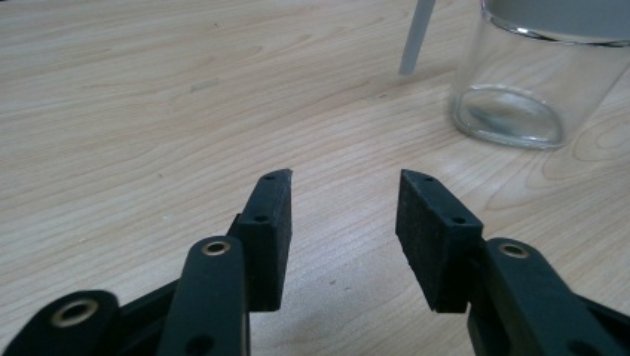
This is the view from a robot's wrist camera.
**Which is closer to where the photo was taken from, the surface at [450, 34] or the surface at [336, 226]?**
surface at [336, 226]

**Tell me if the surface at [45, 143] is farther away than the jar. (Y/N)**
N

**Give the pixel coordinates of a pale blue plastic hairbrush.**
not in this picture

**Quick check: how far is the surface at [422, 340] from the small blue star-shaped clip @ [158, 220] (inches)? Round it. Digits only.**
not visible

